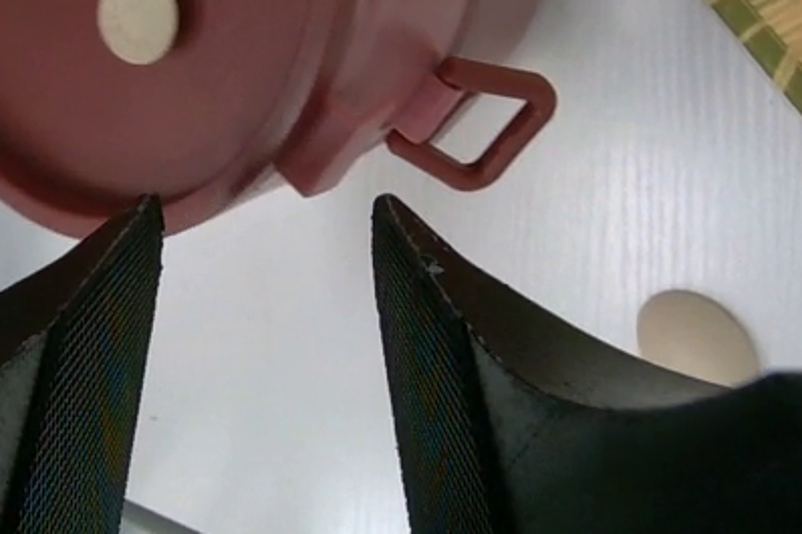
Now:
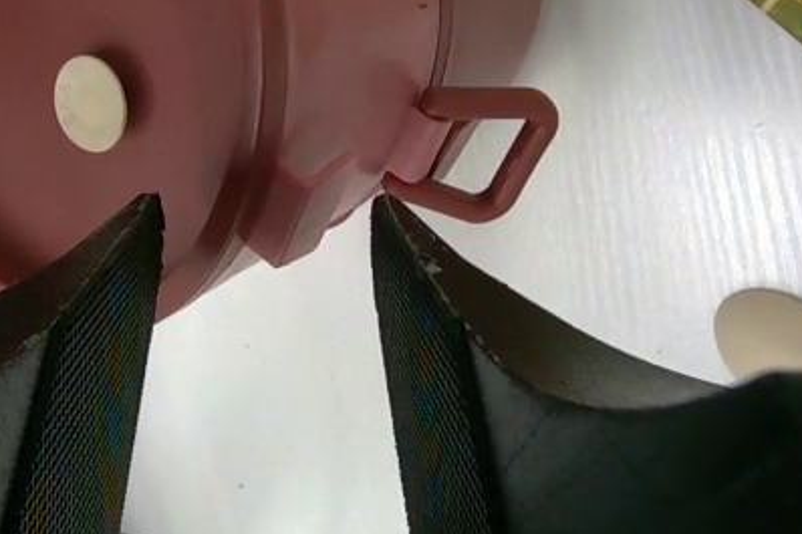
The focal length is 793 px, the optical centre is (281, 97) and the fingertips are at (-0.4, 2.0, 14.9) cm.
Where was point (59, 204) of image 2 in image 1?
[76, 112]
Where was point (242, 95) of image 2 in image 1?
[302, 33]
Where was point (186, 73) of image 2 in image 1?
[245, 2]
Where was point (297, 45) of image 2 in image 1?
out of view
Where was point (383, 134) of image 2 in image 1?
[403, 92]
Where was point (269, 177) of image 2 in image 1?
[316, 113]
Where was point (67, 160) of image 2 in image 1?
[102, 69]
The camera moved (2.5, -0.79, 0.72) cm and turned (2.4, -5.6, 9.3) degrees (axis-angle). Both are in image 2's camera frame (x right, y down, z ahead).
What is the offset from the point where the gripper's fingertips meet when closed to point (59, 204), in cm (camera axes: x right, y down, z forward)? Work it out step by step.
Match in image 1: (76, 112)
Lens distortion: small
Corrected for the turn = (76, 112) rotated by (-2.4, 5.6, -9.3) degrees = (164, 171)
Disparity in x = 164 - 59 = 105 px
Pixels from centre = 164 - 281 = -117 px
Depth = (focal length · move right - pixels from centre · move ahead) / disparity = (793 · 2.5 - (-117) · 0.72) / 105 = (1982.5 - (-84.24)) / 105 = 2066.74 / 105 = 19.7 cm
Right of the camera = (x - centre x) · depth / focal length = (59 - 281) · 19.7 / 793 = -5.5 cm
Down from the camera = (y - centre y) · depth / focal length = (204 - 97) · 19.7 / 793 = 2.7 cm
Offset = (right, down, depth) - fingertips = (-5.5, 2.7, 19.7) - (-0.4, 2.0, 14.9) = (-5.1, 0.7, 4.8) cm
Would the fingertips close on that exact spot? no
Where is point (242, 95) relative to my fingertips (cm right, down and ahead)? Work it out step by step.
Match in image 1: (302, 33)
Lens distortion: small
Corrected for the turn = (302, 33) rotated by (-2.4, 5.6, -9.3) degrees = (372, 57)
Disparity in x = 372 - 242 = 130 px
Pixels from centre = 372 - 281 = 91 px
Depth = (focal length · move right - pixels from centre · move ahead) / disparity = (793 · 2.5 - 91 · 0.72) / 130 = (1982.5 - 65.52) / 130 = 1916.98 / 130 = 14.7 cm
Right of the camera = (x - centre x) · depth / focal length = (242 - 281) · 14.7 / 793 = -0.7 cm
Down from the camera = (y - centre y) · depth / focal length = (95 - 97) · 14.7 / 793 = 0.0 cm
Offset = (right, down, depth) - fingertips = (-0.7, 0.0, 14.7) - (-0.4, 2.0, 14.9) = (-0.3, -2.0, -0.2) cm
Would the fingertips close on that exact spot? maybe
